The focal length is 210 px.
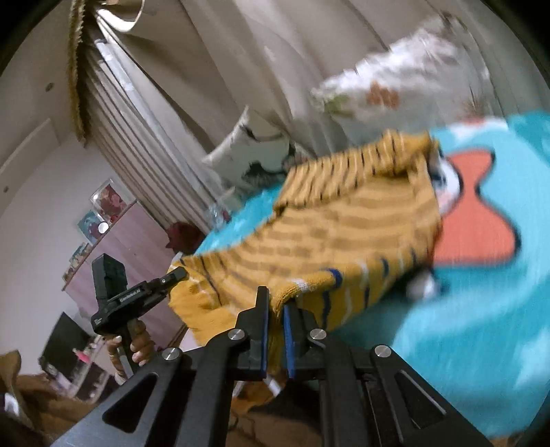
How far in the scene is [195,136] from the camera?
807 mm

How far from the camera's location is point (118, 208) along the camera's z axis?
1848 millimetres

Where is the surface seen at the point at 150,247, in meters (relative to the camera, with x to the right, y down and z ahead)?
(-1.170, 0.115, 1.793)

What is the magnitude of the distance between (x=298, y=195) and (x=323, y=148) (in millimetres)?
283

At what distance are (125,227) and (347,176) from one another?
6.405 feet

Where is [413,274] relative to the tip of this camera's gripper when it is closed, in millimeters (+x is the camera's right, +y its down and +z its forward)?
(148, 4, 55)

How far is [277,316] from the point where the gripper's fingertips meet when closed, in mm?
25

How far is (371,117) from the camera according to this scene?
16.17 inches

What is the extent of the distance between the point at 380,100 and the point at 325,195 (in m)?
0.271

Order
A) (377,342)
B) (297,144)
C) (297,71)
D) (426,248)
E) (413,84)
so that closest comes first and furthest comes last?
(377,342) → (426,248) → (413,84) → (297,71) → (297,144)

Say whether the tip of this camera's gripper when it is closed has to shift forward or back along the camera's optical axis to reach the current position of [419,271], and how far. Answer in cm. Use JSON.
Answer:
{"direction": "forward", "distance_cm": 5.2}

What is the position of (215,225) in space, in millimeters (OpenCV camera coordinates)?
(-206, -38, 751)

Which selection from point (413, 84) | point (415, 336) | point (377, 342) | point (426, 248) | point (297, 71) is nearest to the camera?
point (415, 336)

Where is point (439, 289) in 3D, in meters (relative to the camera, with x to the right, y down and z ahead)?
(0.160, 0.051, 0.150)

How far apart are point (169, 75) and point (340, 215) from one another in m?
0.871

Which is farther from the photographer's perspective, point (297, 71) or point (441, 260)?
point (297, 71)

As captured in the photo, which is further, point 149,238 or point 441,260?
point 149,238

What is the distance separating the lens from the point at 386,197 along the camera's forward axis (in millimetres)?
288

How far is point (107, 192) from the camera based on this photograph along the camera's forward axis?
1775 mm

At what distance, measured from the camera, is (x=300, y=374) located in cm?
6.6

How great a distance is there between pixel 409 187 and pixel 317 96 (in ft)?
1.164

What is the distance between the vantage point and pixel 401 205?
25.7cm

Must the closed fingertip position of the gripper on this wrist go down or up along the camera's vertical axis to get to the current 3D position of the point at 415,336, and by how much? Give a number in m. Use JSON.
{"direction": "down", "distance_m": 0.051}

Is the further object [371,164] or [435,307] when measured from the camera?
[371,164]

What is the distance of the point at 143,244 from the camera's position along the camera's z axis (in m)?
1.751

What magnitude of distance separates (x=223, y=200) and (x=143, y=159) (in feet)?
2.966

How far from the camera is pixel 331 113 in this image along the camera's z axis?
471 mm
